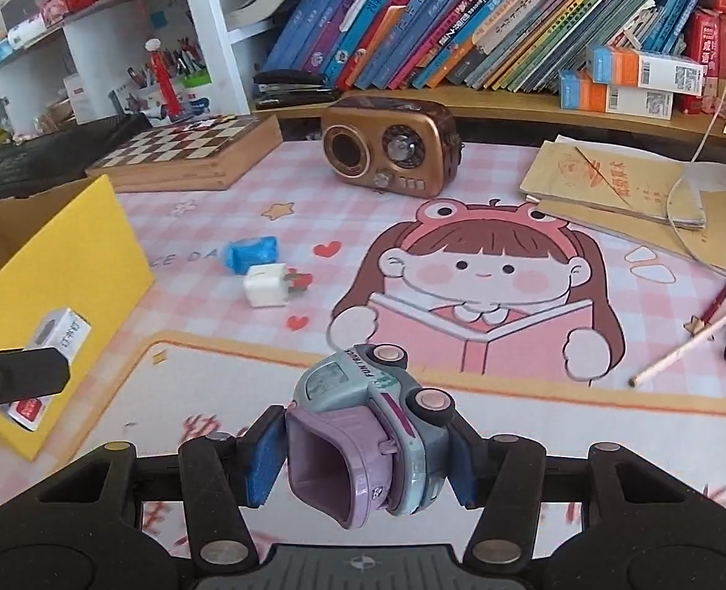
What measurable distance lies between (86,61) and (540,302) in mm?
954

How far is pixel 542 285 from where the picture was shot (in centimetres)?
32.6

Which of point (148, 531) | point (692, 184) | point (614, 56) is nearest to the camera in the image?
point (148, 531)

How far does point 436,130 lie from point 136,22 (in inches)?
34.38

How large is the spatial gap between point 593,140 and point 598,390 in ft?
1.250

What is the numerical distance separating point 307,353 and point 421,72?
45.7cm

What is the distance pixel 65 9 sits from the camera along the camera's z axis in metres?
0.655

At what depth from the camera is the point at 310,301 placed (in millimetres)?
355

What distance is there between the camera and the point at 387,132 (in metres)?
0.413

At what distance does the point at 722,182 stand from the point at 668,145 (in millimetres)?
101

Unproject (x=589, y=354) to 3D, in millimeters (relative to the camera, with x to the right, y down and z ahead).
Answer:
(146, 37, 272)

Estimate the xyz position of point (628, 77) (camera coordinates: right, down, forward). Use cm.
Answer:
(30.5, -25.2, 42.7)

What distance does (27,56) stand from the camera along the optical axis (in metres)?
0.883

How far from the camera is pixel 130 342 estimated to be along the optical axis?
0.351 m

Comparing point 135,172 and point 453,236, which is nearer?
point 453,236

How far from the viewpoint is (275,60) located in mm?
642

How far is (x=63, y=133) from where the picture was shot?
787mm

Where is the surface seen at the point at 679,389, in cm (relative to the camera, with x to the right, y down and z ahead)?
(19.7, 5.7, 23.6)

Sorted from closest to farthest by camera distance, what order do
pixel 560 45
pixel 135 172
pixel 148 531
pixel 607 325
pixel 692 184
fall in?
pixel 148 531
pixel 607 325
pixel 692 184
pixel 560 45
pixel 135 172

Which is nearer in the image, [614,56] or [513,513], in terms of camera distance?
[513,513]

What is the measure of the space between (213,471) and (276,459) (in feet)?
0.129

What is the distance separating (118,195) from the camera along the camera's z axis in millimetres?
606

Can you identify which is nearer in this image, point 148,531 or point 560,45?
point 148,531
